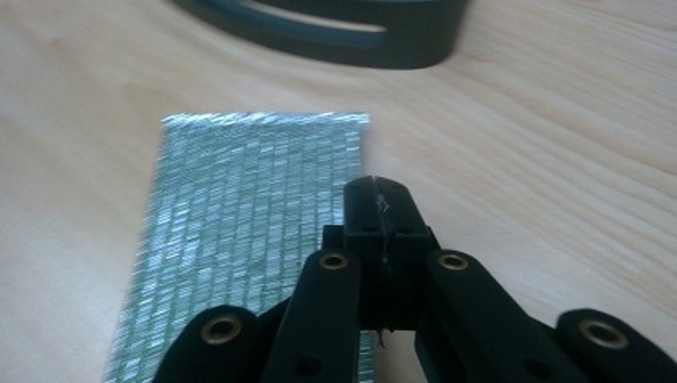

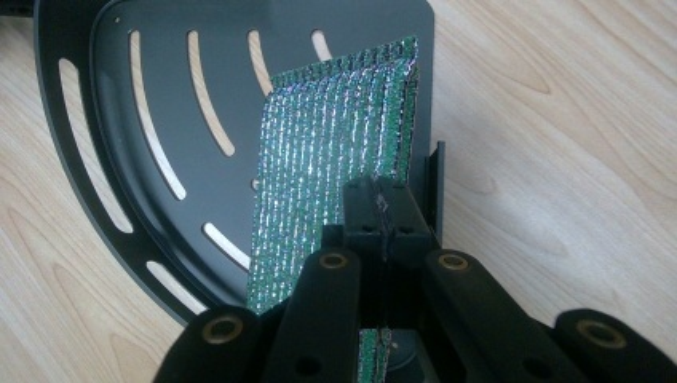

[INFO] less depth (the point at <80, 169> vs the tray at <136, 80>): point at <80, 169>
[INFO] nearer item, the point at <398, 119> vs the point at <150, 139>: point at <398, 119>
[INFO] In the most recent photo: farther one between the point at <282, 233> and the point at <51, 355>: point at <51, 355>
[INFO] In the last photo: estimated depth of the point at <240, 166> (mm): 211
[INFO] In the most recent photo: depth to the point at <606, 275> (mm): 186
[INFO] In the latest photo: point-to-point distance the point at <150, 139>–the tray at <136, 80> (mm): 41
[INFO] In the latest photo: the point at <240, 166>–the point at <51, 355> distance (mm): 165
